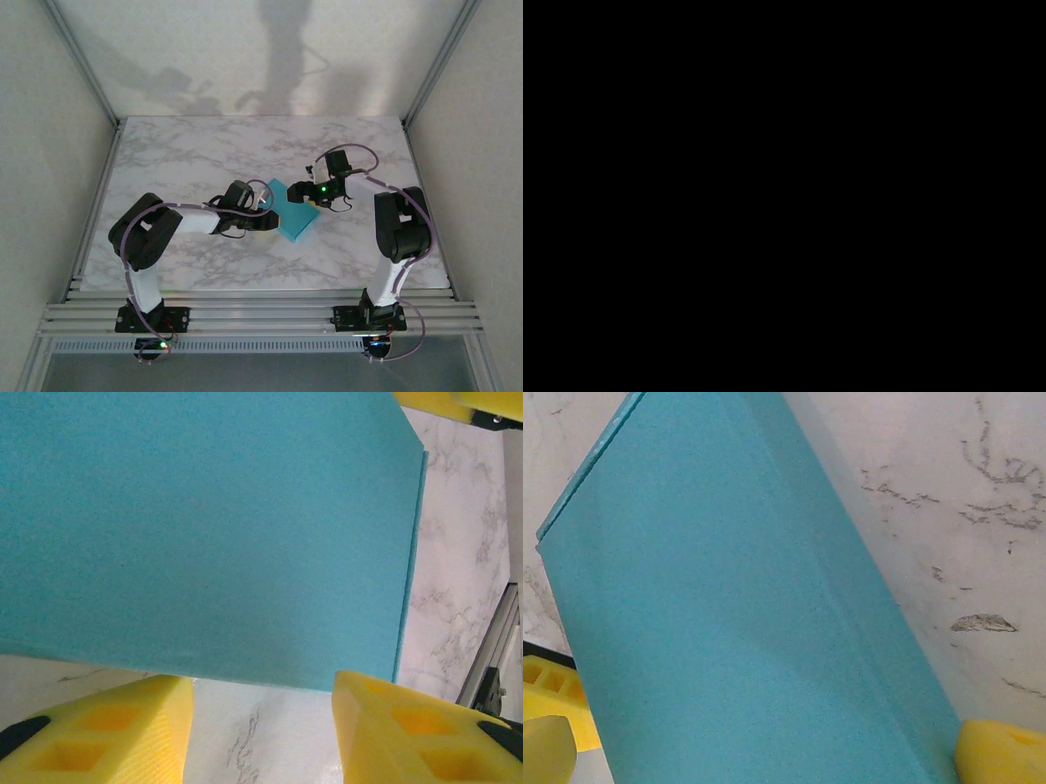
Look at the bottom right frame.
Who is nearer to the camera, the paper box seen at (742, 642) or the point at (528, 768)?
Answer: The point at (528, 768) is nearer the lens.
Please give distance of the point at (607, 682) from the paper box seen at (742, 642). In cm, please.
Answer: Close to 7.2 cm.
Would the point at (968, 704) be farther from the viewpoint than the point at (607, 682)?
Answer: Nope
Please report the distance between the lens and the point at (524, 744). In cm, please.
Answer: It's about 7.4 cm away.
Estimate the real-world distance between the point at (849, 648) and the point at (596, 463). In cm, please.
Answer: Somewhere around 11.8 cm.
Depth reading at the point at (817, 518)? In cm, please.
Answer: Approximately 10.7 cm.
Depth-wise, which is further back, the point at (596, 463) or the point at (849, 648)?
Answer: Probably the point at (596, 463).
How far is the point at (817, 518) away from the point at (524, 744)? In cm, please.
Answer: About 8.3 cm, straight-line.
